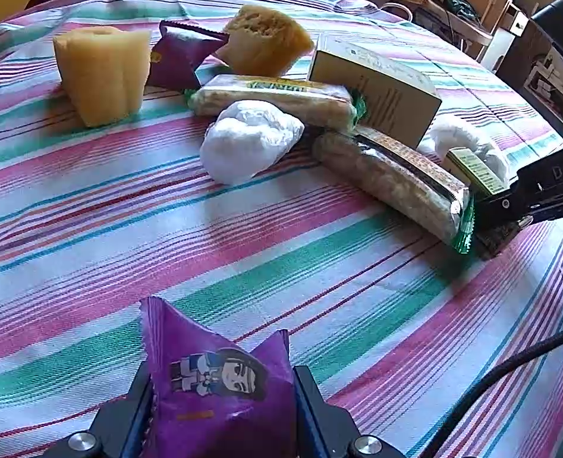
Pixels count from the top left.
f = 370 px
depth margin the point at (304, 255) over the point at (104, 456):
109 millimeters
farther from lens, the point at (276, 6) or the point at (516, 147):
the point at (276, 6)
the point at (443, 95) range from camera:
390 millimeters
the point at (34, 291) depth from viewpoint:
119 millimeters
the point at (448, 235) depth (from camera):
189 millimeters
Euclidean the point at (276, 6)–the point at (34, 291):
473 millimeters
